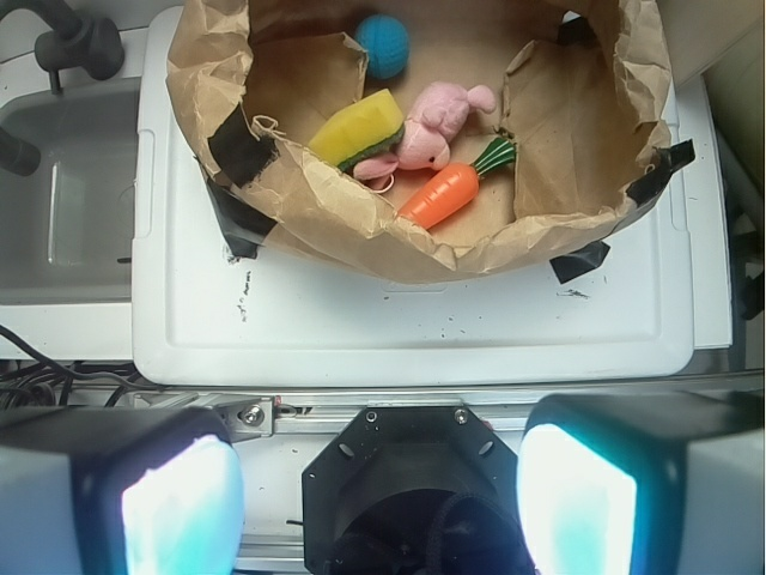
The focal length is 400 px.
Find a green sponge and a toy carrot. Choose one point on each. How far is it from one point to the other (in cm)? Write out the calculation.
Green sponge: at (357, 129), depth ≈ 24.0 cm
Toy carrot: at (445, 192), depth ≈ 26.3 cm
Offset across the image ≈ 6.7 cm
Depth offset = 26.3 - 24.0 = 2.3 cm
Total distance = √(offset across the image² + depth offset²) = √(6.7² + 2.3²) = 7.1 cm
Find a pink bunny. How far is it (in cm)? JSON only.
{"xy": [433, 122], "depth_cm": 24.8}
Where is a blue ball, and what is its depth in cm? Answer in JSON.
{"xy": [383, 46], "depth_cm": 25.4}
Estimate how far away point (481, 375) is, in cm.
27.1
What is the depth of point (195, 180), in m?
0.29
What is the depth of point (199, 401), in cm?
27.0
